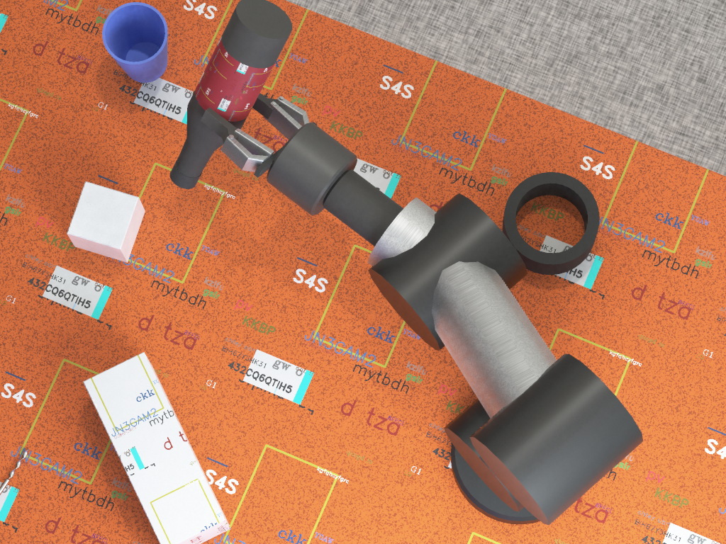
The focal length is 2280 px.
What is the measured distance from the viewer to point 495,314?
2177mm

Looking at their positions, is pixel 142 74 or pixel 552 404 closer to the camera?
pixel 552 404

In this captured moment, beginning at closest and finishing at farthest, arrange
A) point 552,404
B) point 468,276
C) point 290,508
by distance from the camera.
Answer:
point 552,404 < point 468,276 < point 290,508

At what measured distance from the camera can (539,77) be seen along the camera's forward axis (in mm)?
3182

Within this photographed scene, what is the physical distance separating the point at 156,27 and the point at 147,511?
20.67 inches

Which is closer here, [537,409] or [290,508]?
[537,409]

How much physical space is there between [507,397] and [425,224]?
0.769 ft

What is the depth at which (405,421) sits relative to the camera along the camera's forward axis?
2.40 meters

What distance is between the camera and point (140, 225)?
2.45 m

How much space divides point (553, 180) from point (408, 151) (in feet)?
0.55

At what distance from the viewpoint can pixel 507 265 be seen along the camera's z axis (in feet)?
7.39

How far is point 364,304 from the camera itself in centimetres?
242.8

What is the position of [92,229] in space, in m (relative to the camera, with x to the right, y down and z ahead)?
(-0.284, -0.044, 2.392)

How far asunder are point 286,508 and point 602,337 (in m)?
0.38

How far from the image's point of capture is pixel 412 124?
8.113 feet

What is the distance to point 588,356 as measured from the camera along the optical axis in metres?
2.41

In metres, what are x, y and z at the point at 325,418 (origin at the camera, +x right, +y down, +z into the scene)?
(-0.039, 0.154, 2.401)
